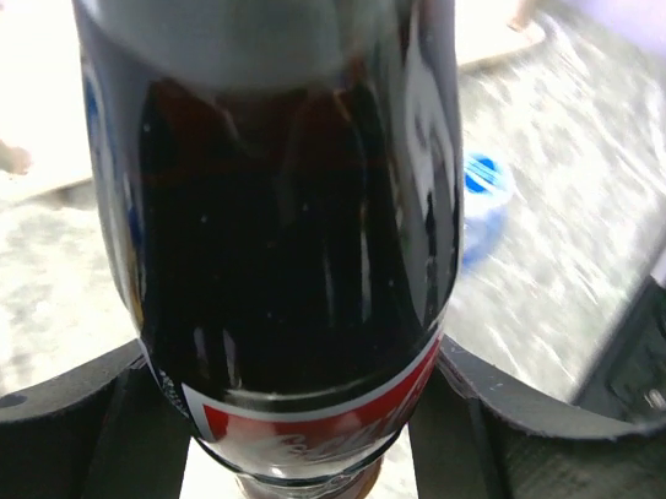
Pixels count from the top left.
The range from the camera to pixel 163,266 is 7.4 cm.
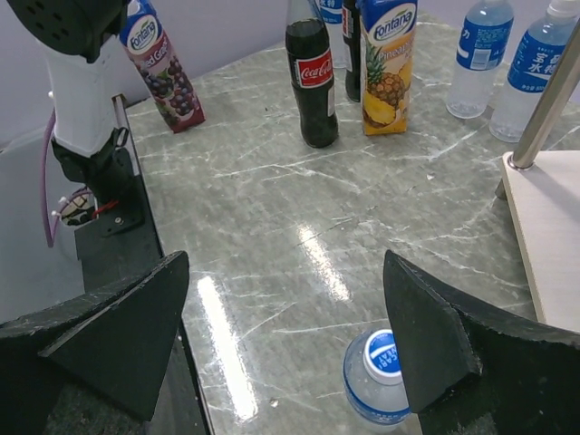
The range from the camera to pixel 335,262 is 49.1 cm.
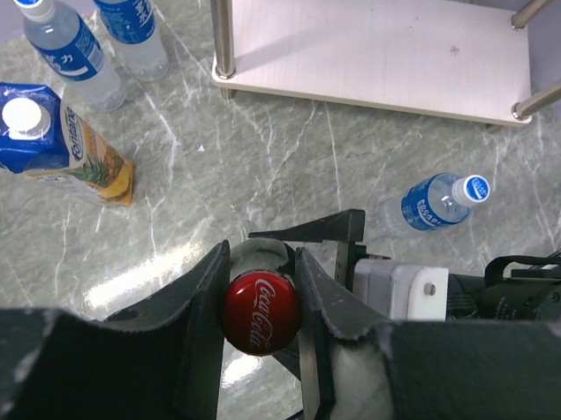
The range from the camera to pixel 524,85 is 55.2 cm.
